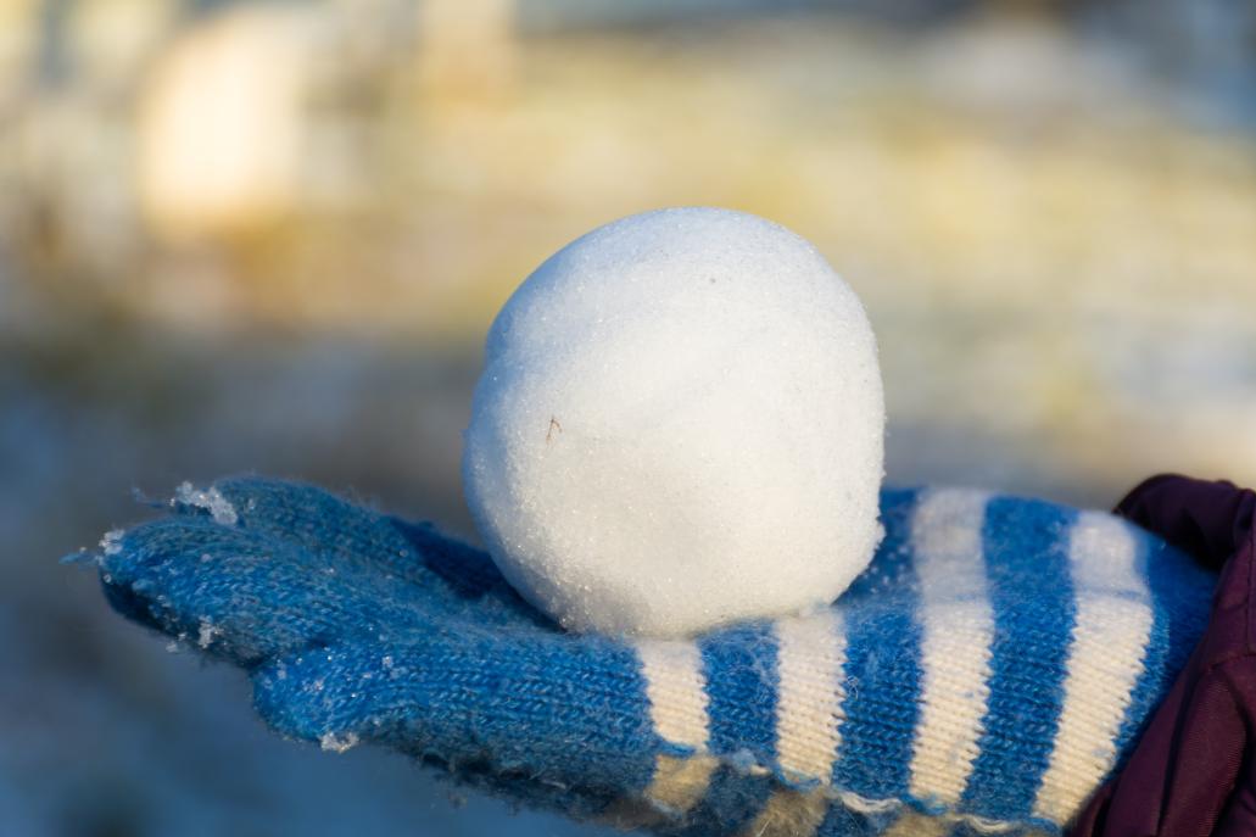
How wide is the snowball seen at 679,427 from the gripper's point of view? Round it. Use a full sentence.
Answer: The real width of the snowball seen at 679,427 is roughly 3 in.
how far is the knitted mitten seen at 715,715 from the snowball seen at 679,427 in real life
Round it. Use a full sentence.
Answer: The knitted mitten seen at 715,715 lies at a distance from the snowball seen at 679,427 of about 2 in.
